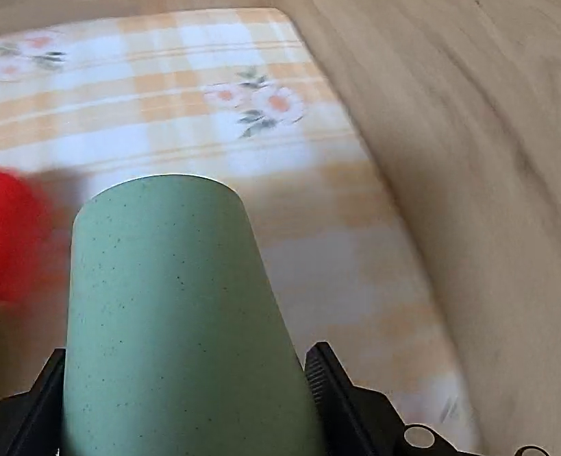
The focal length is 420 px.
Please identify which of the checked tablecloth located at <127, 86> and the point at <201, 249> is nearest the camera.
A: the point at <201, 249>
B: the checked tablecloth located at <127, 86>
Answer: A
I'd like to know which is nearer the camera: the point at <431, 160> or the pale green speckled cup located at <188, 400>.
A: the point at <431, 160>
B: the pale green speckled cup located at <188, 400>
Answer: B
Camera-to-point at <377, 241> range?
A: 26.2 centimetres
B: 13.8 centimetres
C: 49.9 centimetres
D: 94.7 centimetres
Answer: A
Report the depth value at the point at <371, 151>.
A: 19.9 centimetres
B: 45.7 centimetres
C: 69.2 centimetres
D: 30.1 centimetres
Answer: D
Which is at less depth: the point at <233, 252> or the point at <446, 267>?
A: the point at <233, 252>
B: the point at <446, 267>
Answer: A
Say the depth of the point at <438, 272>.
A: 25.3 centimetres
B: 7.8 centimetres
C: 14.0 centimetres
D: 45.4 centimetres
Answer: A
